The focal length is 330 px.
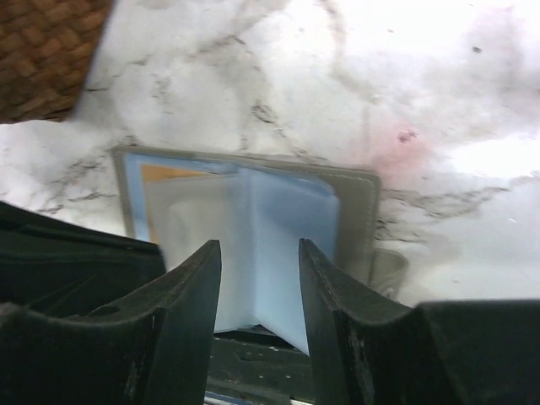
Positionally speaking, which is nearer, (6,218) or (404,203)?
(6,218)

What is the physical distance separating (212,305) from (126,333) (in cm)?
6.9

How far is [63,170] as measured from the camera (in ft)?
0.764

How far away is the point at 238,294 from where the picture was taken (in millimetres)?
192

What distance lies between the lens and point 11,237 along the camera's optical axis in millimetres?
123

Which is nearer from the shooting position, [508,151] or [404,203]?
[508,151]

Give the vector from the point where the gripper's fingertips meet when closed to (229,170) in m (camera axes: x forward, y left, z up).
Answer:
(0.027, 0.017, 0.037)

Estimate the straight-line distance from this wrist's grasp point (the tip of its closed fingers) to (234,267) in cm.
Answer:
4.3

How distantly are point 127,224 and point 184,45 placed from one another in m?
0.126

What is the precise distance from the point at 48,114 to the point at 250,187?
13.1 cm

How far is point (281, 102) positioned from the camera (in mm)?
162

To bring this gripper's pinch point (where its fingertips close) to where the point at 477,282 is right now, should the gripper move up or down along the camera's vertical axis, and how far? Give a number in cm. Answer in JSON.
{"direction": "down", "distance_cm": 1.8}

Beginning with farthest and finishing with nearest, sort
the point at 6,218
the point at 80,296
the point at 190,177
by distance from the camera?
the point at 190,177 > the point at 80,296 > the point at 6,218

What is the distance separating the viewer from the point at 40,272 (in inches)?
5.18

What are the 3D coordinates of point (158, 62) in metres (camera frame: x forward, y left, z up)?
(0.177, 0.061, 0.076)

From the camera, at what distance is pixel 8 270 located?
0.402 ft

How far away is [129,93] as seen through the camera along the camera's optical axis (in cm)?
19.1

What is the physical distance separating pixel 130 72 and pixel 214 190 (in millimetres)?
84

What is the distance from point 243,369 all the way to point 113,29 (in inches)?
9.36

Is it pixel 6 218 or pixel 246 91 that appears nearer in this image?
pixel 6 218

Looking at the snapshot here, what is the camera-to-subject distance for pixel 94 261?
14.7cm

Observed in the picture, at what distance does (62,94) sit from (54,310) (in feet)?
0.401

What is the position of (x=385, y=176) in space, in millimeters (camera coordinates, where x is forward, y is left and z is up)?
(157, -54, 13)

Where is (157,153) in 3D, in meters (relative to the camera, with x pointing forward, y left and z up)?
(0.199, 0.069, 0.031)

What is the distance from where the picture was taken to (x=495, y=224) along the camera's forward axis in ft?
0.485

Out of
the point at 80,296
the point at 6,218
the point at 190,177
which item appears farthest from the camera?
the point at 190,177

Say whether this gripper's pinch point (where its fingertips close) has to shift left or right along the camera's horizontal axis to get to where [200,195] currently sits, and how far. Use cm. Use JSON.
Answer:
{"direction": "left", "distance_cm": 3.2}
